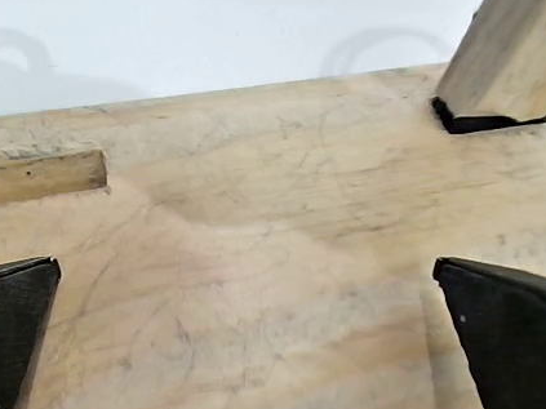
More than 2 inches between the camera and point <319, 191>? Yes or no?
Yes.
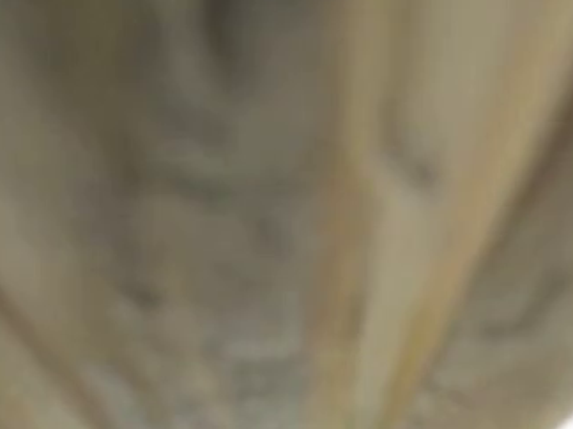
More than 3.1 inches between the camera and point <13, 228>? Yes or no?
No.
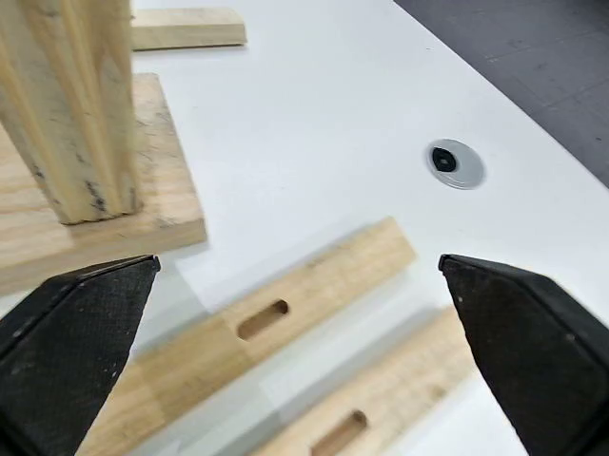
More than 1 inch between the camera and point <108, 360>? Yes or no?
Yes.
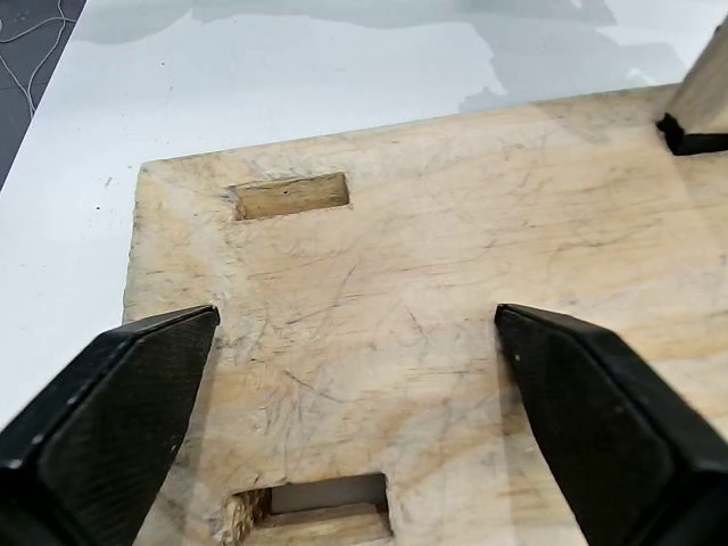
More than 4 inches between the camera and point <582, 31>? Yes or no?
Yes.
